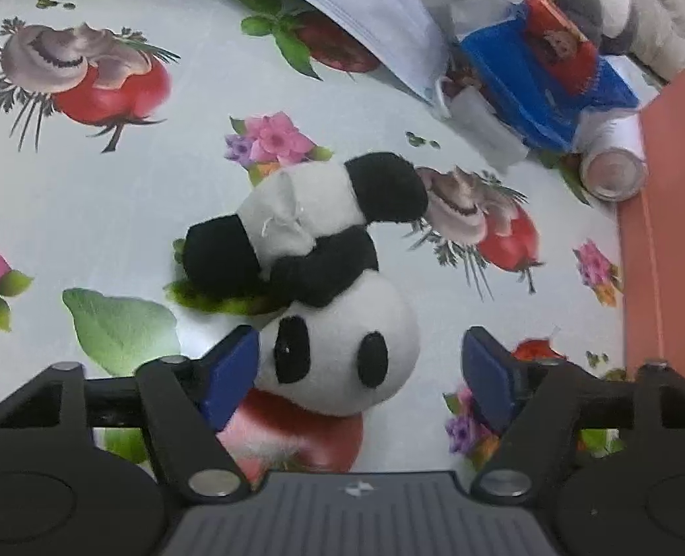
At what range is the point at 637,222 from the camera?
14.16 inches

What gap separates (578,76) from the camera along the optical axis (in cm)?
30.8

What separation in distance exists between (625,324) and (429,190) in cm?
18.4

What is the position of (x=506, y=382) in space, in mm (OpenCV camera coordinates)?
(36, 23, 103)

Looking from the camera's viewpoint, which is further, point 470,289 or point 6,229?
point 470,289

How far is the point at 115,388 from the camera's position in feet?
0.297

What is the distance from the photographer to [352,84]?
0.999ft

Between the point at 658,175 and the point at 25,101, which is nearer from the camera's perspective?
the point at 25,101

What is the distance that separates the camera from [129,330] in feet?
0.595

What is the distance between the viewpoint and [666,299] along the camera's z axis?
29.5 centimetres

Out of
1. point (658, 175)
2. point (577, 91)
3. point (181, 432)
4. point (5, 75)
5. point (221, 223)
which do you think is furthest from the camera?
point (658, 175)

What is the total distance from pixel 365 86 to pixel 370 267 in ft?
0.628

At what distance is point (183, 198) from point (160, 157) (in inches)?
0.97

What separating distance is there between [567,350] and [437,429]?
11.6 centimetres

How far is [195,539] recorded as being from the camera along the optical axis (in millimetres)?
51

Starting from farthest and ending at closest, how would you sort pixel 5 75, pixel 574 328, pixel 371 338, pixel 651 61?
pixel 651 61 → pixel 574 328 → pixel 5 75 → pixel 371 338

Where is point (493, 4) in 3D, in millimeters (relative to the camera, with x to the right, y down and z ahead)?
(100, -179, 280)

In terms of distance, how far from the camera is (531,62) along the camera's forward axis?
30.6 centimetres

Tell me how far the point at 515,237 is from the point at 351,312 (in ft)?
0.641

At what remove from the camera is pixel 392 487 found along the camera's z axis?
0.062m

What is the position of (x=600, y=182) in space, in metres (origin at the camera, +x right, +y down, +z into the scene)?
(0.219, -0.077, 0.374)

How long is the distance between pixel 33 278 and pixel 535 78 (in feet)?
1.094

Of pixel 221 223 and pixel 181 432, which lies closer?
pixel 181 432
